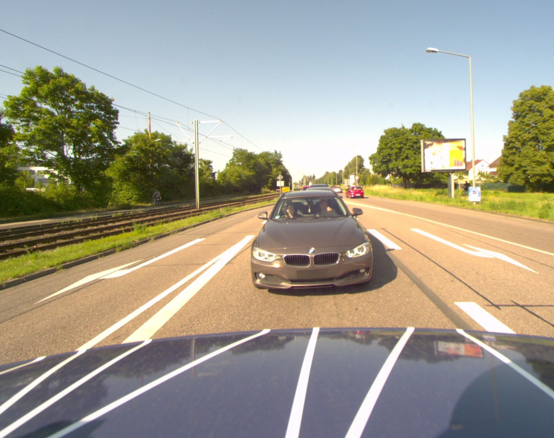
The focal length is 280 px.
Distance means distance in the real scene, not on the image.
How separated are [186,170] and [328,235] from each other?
44421mm

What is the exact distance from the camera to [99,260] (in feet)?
26.1

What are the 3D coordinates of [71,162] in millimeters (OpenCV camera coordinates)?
(-16545, -4829, 25389)

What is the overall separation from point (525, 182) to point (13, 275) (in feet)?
156

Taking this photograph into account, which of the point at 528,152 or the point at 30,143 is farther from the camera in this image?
the point at 528,152

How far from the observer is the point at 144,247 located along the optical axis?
9586 millimetres

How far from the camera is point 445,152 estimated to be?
21657mm

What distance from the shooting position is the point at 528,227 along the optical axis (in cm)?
962

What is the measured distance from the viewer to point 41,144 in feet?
74.7

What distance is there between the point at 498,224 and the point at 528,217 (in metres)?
1.91

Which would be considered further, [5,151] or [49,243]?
[5,151]

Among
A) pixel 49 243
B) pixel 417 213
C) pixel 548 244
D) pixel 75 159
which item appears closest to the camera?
pixel 548 244

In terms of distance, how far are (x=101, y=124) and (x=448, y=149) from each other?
28953 mm

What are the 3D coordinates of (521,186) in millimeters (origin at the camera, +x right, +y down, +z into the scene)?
(41356, -5268, 41289)

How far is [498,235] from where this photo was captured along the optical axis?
26.3 ft

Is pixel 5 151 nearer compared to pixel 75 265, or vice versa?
pixel 75 265

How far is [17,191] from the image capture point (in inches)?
877

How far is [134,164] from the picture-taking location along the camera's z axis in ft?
106

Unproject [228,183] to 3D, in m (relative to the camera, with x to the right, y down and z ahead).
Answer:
(-9.20, -7.34, 57.19)

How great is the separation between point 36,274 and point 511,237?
12.2 metres

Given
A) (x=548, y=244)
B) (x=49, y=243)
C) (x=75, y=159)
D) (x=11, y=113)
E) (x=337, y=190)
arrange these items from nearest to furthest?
1. (x=548, y=244)
2. (x=49, y=243)
3. (x=11, y=113)
4. (x=75, y=159)
5. (x=337, y=190)

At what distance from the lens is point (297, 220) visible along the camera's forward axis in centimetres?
636

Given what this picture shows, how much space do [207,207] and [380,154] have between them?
4510 centimetres
